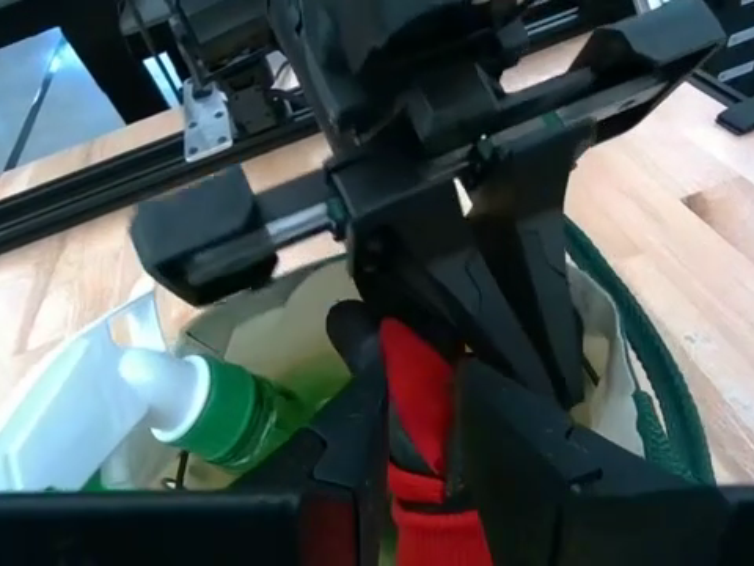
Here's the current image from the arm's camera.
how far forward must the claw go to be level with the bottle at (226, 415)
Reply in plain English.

Around 35 millimetres to go.

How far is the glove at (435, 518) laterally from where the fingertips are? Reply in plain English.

8 millimetres to the right or so.

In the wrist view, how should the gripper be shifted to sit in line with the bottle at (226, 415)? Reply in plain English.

Shift 53 millimetres to the left and 33 millimetres down.

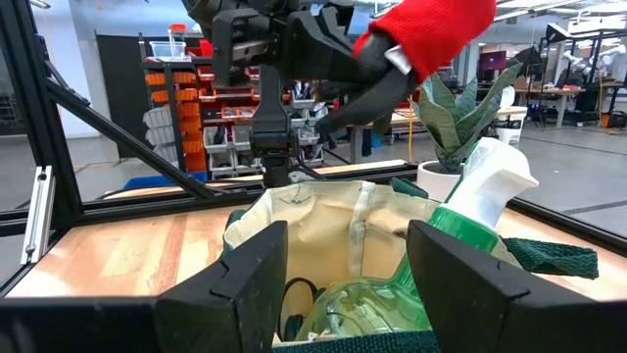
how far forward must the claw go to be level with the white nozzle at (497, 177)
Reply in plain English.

Around 61 millimetres to go.

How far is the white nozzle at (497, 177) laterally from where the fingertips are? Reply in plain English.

85 millimetres to the right or so.

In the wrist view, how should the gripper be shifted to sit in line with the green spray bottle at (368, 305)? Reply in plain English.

Shift 19 millimetres to the right and 71 millimetres down.

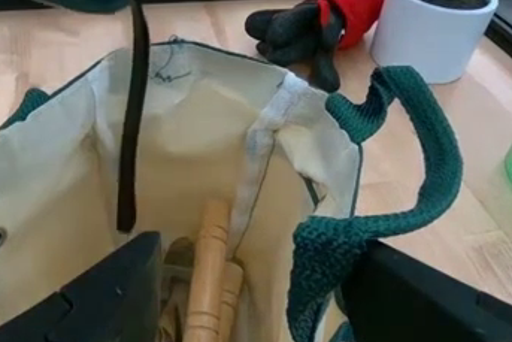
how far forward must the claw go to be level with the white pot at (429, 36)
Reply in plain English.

Around 351 millimetres to go.

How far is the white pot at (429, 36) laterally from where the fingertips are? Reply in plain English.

193 millimetres to the right or so.

